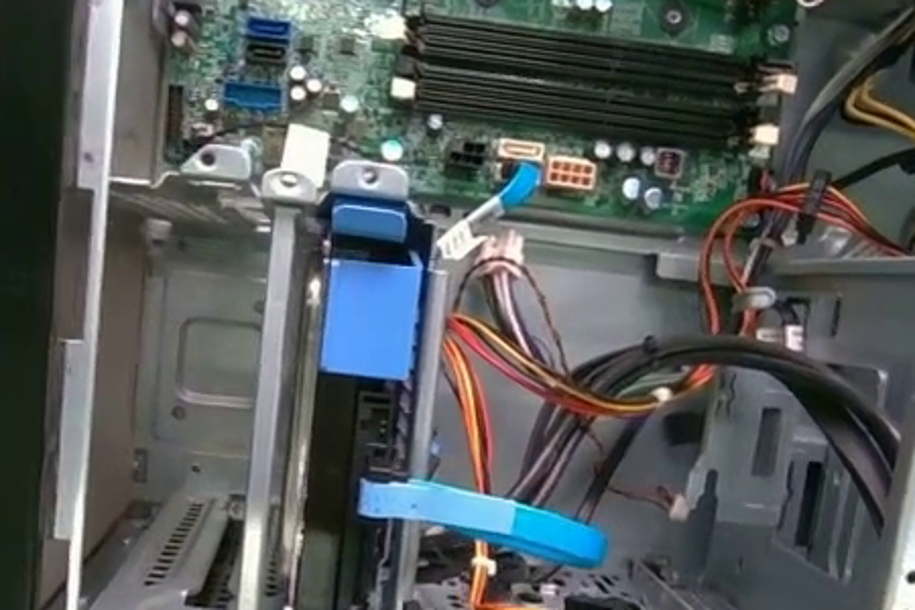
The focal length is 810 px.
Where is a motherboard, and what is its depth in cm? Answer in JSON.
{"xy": [470, 27], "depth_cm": 31.0}
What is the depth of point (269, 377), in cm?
18.9
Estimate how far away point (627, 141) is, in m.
0.32
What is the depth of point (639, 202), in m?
0.32
